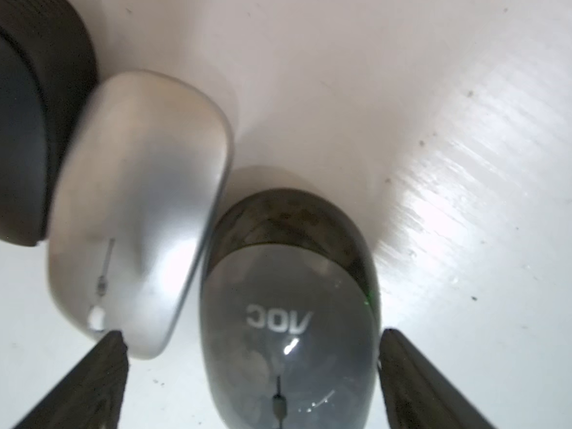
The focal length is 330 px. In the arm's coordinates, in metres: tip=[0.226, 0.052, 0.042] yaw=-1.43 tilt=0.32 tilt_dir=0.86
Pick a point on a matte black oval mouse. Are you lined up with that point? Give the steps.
Matte black oval mouse: at (4, 49)
Spot straight below the gripper: (251, 341)
Error right in the image ≈ -0.077 m
Error up in the image ≈ 0.081 m
Image right, in the arm's axes = (cos(yaw), sin(yaw)) = (cos(-1.43), sin(-1.43)) = (0.140, -0.990)
Image up, in the arm's axes = (-sin(yaw), cos(yaw)) = (0.990, 0.140)
Move = error right × image right + error up × image up = -0.077 × (0.140, -0.990) + 0.081 × (0.990, 0.140) = (0.069, 0.088) m
New position = tip + move = (0.226, 0.052) + (0.069, 0.088) = (0.295, 0.140) m
Length of the move = √(0.069² + 0.088²) = 0.112 m
Lined up (within 0.02 m)? 0.112 ≥ 0.02, so no
